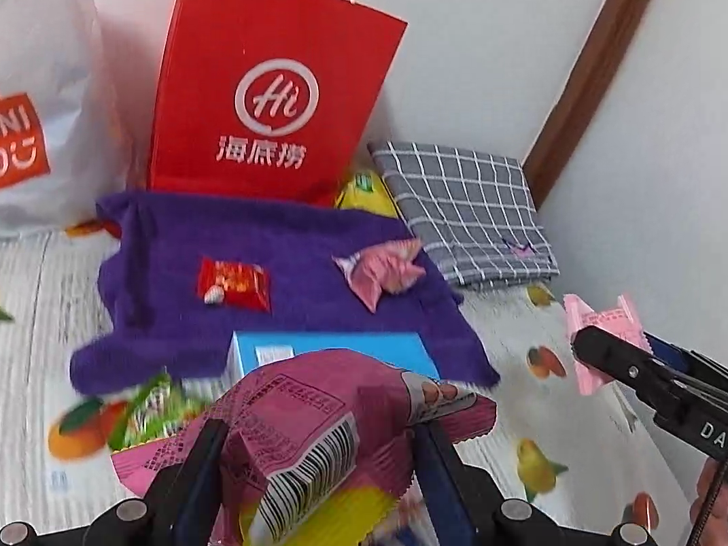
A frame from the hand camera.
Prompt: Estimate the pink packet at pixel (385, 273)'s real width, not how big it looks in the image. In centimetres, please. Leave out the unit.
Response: 7.2

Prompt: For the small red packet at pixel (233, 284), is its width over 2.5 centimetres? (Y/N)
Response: Y.

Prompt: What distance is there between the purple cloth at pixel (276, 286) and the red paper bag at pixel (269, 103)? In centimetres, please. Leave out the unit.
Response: 18.6

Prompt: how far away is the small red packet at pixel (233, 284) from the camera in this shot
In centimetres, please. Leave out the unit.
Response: 35.9

